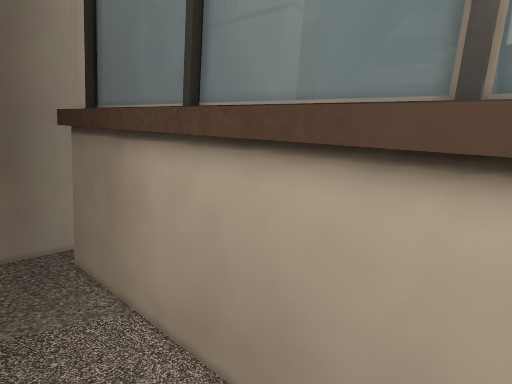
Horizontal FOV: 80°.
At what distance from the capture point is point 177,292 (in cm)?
112.5

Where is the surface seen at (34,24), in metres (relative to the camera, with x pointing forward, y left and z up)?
(1.626, 1.181, 0.893)

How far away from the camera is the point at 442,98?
21.90 inches

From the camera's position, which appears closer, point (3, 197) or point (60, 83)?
point (3, 197)

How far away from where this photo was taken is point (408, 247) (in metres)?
0.60

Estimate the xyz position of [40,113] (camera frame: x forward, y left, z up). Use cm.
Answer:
(171.1, 120.9, 44.0)

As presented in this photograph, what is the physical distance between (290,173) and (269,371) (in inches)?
22.33

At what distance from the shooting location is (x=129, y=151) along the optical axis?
1.26 m

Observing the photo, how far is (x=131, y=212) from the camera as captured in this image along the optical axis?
1.29 metres

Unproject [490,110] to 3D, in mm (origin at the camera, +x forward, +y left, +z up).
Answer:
(455, -350, 122)

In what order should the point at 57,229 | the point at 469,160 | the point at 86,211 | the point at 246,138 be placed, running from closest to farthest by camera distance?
the point at 469,160
the point at 246,138
the point at 86,211
the point at 57,229

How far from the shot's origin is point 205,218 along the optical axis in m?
0.99

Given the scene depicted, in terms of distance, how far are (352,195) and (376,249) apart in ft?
0.41

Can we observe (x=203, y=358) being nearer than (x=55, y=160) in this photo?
Yes

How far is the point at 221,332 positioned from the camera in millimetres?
985

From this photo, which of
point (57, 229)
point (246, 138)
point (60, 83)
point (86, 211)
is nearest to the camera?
point (246, 138)

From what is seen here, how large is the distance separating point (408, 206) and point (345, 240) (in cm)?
15.5

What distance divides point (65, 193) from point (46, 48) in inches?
32.44

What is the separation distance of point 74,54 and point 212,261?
134.3 cm

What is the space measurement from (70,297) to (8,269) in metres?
0.52

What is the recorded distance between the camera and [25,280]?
1.53 m

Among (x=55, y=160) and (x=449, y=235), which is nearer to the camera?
(x=449, y=235)

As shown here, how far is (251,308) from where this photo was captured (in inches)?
35.10
